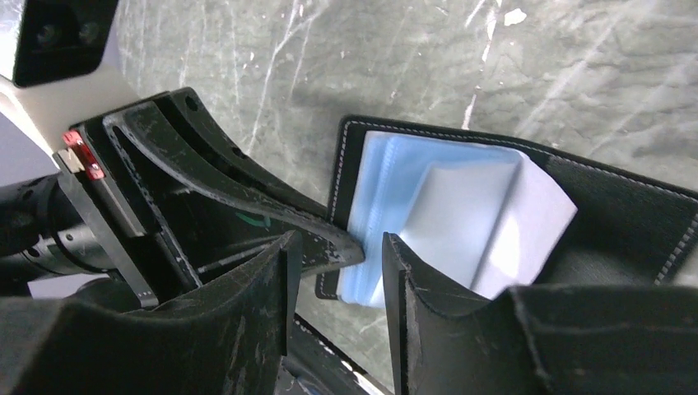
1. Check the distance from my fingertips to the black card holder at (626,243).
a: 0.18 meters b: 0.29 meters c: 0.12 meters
c
